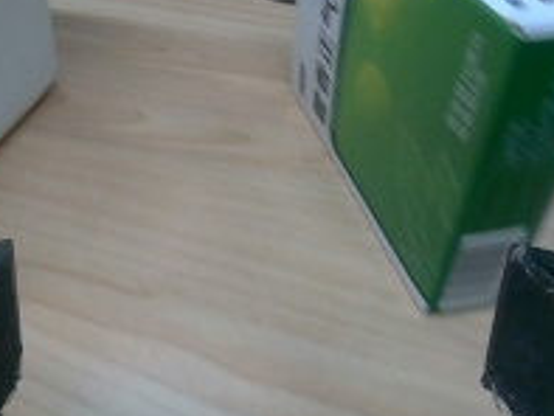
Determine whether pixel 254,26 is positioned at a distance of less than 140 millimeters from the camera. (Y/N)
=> N
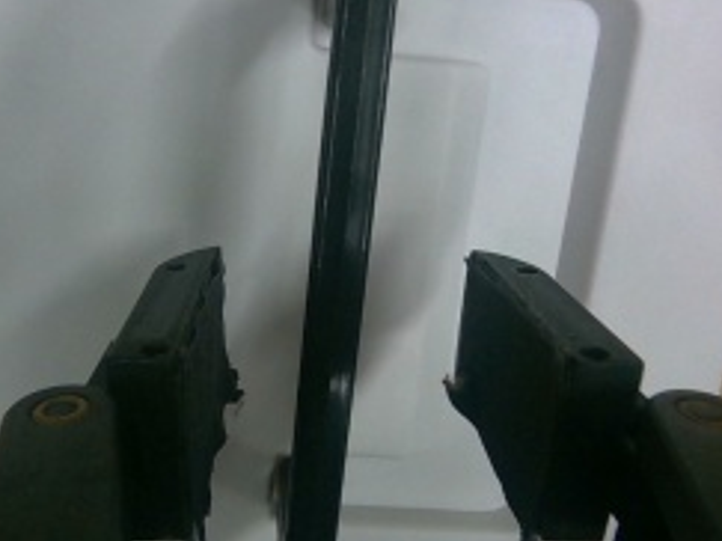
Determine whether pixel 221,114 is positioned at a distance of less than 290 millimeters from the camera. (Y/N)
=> Y
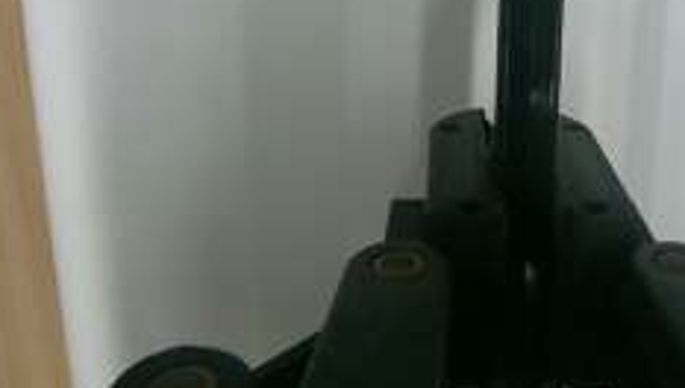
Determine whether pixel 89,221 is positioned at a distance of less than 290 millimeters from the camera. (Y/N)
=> N
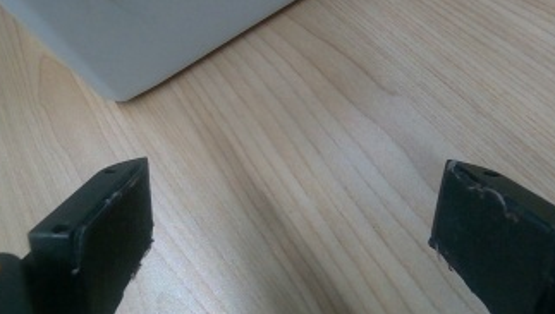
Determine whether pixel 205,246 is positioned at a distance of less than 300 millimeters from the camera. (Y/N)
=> Y
